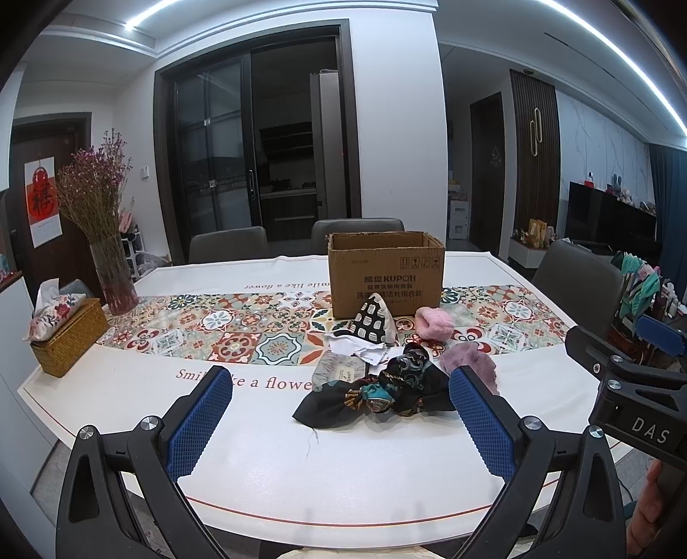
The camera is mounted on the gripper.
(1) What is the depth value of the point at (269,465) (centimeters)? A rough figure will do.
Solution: 27
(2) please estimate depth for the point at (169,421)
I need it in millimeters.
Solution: 66
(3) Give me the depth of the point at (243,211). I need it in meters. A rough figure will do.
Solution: 1.83
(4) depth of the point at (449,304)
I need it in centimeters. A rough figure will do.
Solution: 59
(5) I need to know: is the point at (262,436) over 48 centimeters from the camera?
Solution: no
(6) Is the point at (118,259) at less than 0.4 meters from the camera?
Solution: no
